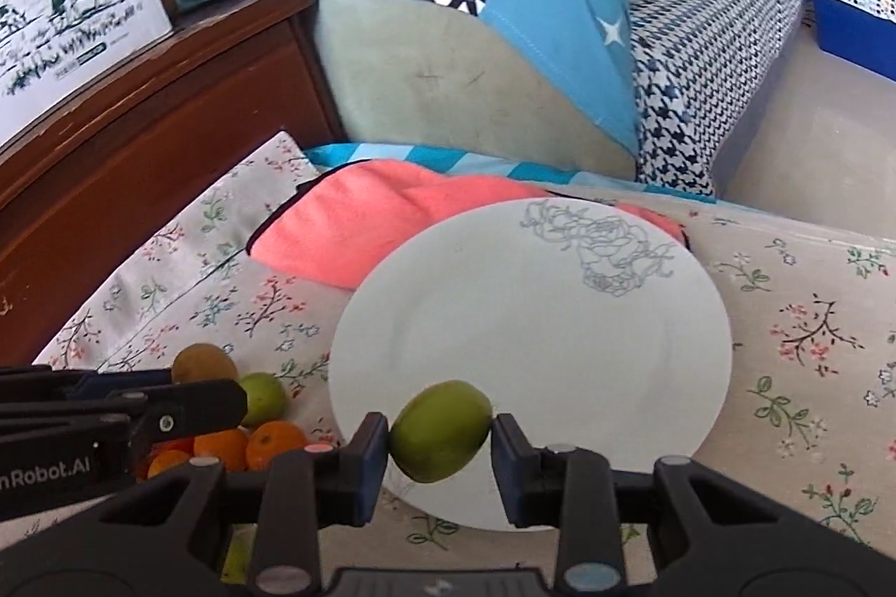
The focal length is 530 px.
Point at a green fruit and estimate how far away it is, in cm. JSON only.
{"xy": [442, 427], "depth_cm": 13.7}
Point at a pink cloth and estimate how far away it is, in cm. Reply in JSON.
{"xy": [359, 211], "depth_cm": 36.4}
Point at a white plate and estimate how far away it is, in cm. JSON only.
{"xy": [570, 310], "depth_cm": 27.6}
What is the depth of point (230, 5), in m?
0.450
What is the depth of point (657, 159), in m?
0.455
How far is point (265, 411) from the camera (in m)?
0.266
